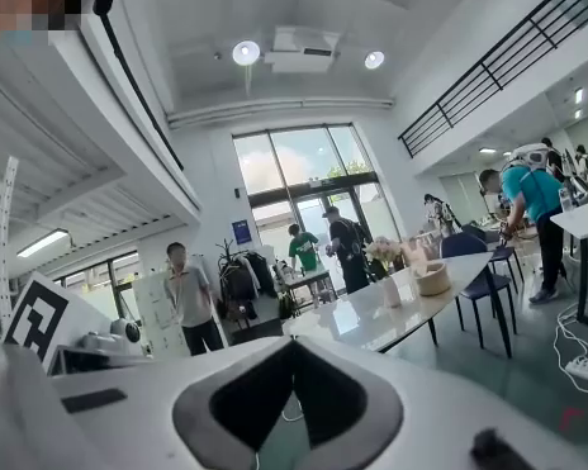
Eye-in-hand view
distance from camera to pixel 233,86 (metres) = 4.42
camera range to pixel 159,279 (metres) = 2.85
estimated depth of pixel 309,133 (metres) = 5.22
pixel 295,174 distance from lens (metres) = 4.75
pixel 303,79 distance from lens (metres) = 4.79
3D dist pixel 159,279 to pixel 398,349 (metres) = 3.60
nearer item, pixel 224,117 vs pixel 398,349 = pixel 398,349
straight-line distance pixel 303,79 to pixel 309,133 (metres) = 1.71
